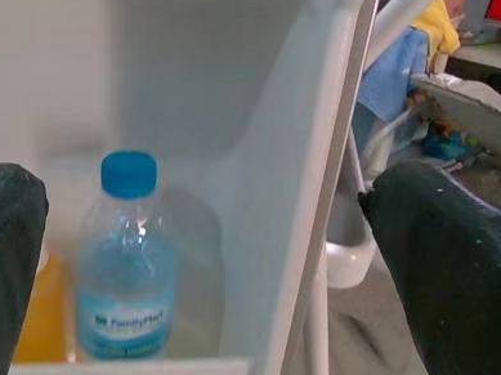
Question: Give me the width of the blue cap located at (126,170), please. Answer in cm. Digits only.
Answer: 2.8

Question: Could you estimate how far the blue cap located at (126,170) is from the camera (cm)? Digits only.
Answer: 26.5

